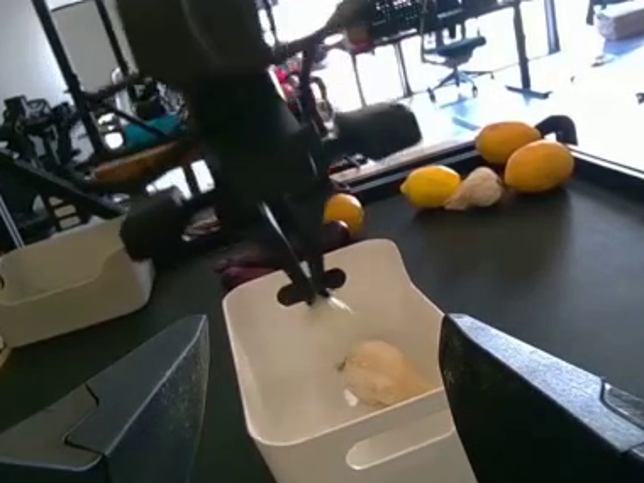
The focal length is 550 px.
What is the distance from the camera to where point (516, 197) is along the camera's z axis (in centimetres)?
65.2

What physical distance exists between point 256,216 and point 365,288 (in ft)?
0.514

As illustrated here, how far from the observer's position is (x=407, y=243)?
60.9 centimetres

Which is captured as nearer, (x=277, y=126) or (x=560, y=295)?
(x=277, y=126)

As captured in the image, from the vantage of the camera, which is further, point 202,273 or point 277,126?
point 202,273

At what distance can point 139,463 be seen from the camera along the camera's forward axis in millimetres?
67

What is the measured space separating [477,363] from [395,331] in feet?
1.143

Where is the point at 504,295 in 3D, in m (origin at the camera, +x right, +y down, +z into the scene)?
(0.151, 0.045, 0.468)

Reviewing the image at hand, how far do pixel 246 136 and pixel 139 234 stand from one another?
87 mm

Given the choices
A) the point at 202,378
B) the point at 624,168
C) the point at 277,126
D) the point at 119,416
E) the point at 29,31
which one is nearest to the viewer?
the point at 119,416

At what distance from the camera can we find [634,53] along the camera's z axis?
3856 mm

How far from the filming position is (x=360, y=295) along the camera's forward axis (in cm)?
43.9

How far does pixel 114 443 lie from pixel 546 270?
0.480 meters

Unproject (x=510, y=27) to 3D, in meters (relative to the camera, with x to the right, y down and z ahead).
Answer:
(1.224, -1.391, 3.699)

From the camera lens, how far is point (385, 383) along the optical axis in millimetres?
348

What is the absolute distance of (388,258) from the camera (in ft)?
1.404

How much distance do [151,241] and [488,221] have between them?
15.88 inches

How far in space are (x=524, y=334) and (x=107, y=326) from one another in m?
0.446

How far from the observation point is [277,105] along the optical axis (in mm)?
295

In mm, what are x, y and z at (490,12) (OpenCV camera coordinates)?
(1041, -1421, 3521)

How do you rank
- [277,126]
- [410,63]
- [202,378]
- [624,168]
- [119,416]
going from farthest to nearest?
[410,63] → [624,168] → [277,126] → [202,378] → [119,416]

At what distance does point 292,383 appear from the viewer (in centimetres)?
42.0
